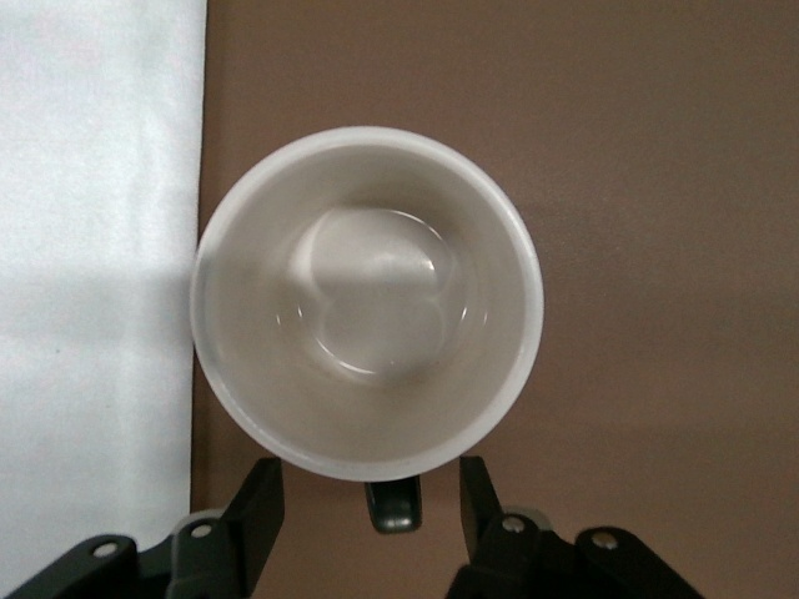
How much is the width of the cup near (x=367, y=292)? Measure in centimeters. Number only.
9.4
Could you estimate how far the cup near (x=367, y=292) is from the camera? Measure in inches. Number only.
8.4
